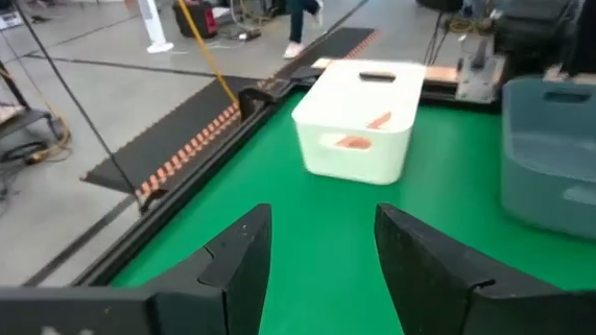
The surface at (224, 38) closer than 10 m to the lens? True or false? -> true
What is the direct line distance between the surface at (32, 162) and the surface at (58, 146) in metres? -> 0.19
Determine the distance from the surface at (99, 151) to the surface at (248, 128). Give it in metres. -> 2.12
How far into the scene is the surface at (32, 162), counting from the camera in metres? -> 2.21
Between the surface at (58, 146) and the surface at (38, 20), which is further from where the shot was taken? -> surface at (38, 20)
